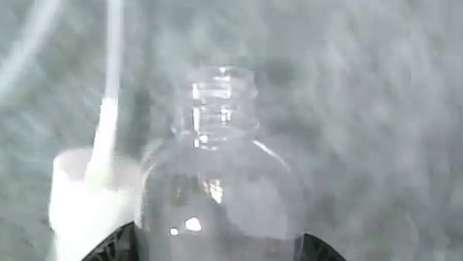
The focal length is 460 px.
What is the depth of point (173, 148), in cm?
12.1
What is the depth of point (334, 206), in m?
0.135
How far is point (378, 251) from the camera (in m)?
0.141
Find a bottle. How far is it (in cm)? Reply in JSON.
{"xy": [219, 218], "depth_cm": 12.6}
